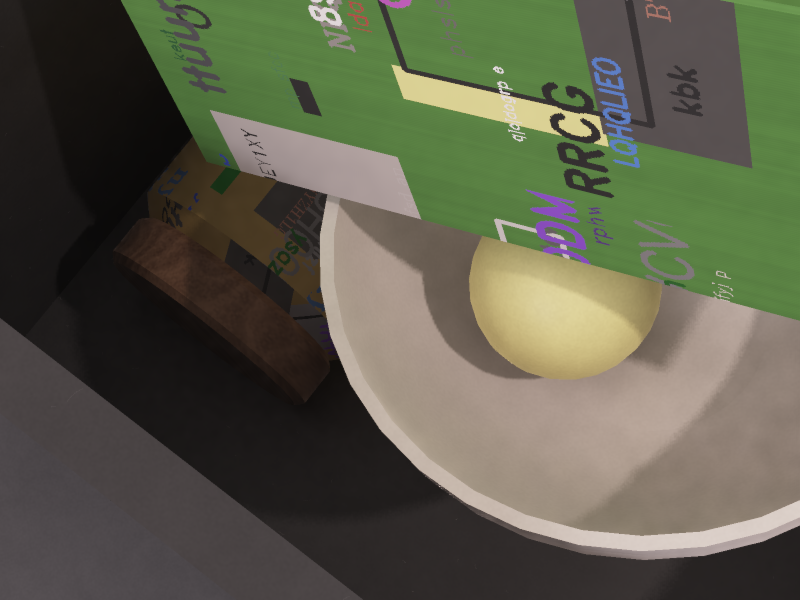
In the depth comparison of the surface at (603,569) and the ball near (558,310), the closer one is the ball near (558,310).
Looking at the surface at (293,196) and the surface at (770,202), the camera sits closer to the surface at (770,202).
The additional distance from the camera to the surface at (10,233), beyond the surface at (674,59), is 16.8 centimetres.
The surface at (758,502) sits 35.9 centimetres from the camera.
